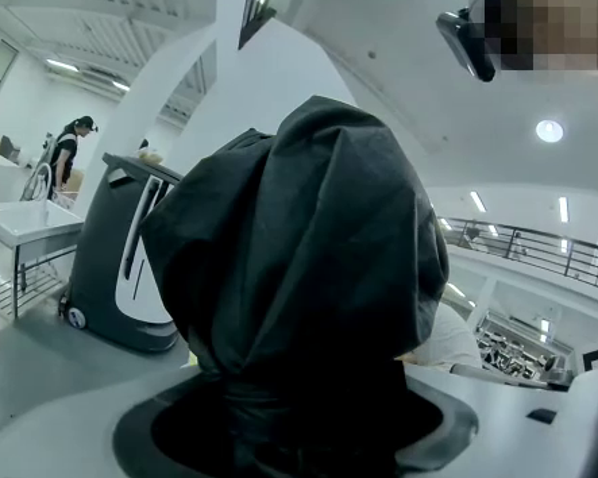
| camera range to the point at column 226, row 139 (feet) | 7.2 |
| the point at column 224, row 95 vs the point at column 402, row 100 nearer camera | point at column 224, row 95 |
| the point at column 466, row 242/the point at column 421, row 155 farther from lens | point at column 421, row 155 |
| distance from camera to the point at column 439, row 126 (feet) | 15.2 |
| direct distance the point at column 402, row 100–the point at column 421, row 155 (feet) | 6.9 |
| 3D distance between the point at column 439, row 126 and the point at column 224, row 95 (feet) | 18.0 |
